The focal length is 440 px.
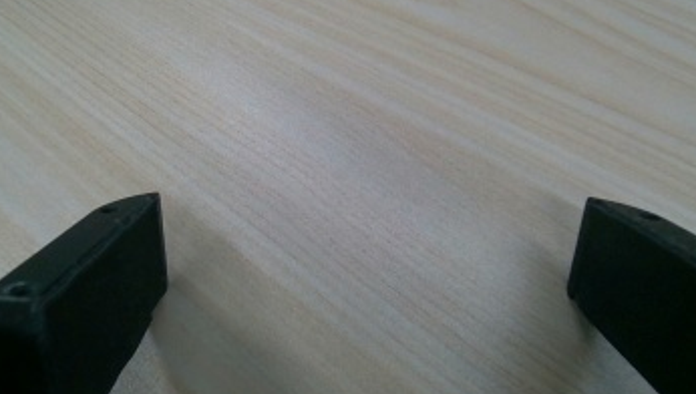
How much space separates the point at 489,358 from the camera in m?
0.097

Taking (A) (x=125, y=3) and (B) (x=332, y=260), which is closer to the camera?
(B) (x=332, y=260)

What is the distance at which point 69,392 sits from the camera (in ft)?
0.172

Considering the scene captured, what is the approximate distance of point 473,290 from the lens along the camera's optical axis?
0.336 ft

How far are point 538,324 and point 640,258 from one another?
33 millimetres

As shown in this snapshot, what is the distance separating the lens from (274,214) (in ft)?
0.351

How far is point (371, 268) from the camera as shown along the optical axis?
103mm

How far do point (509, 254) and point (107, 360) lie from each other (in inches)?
3.39

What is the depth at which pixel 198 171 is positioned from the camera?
111mm

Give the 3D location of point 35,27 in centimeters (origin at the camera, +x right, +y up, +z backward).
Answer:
(-9.8, 5.3, -12.8)

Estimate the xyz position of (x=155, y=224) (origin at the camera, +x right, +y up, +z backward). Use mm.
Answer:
(-33, -5, -73)

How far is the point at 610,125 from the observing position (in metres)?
0.123

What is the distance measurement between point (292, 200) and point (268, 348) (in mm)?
35

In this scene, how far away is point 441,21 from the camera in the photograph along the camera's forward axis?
0.447 ft

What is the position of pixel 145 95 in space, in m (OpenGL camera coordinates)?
(-0.057, 0.029, -0.120)

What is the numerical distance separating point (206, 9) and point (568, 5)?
116 millimetres

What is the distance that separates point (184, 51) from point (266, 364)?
3.61 inches

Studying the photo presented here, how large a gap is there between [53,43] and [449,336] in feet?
0.457

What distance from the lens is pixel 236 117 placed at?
0.118 meters

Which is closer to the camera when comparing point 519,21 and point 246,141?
point 246,141
